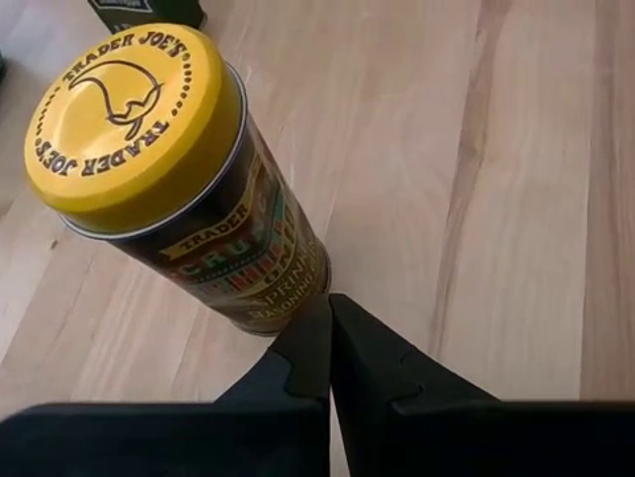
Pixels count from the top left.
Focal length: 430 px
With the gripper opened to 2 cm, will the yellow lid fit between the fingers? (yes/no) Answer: No
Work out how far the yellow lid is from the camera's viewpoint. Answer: About 8.4 cm
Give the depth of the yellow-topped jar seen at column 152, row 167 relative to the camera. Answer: About 7.7 cm
